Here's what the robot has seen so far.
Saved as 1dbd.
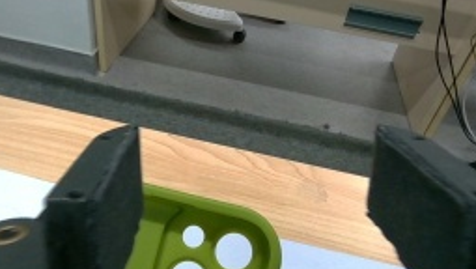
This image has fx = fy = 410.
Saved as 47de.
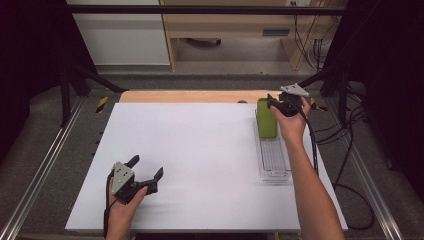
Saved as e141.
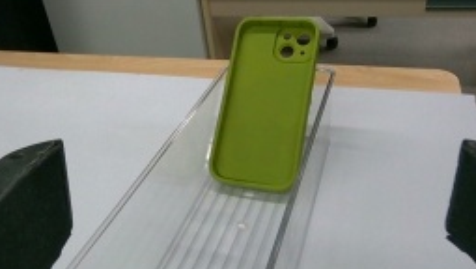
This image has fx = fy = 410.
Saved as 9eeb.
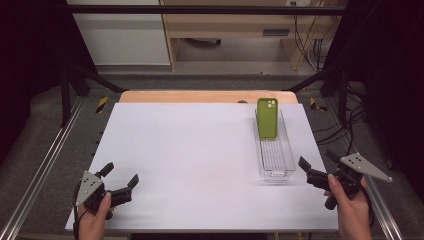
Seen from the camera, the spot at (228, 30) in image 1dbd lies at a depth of 5.8 feet.
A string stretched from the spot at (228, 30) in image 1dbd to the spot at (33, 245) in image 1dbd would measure 5.8 feet.
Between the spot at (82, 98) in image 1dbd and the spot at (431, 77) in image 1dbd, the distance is 4.0 feet.
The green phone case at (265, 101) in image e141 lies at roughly 1.2 feet from the camera.
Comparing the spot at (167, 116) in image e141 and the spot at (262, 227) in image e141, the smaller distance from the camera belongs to the spot at (262, 227) in image e141.
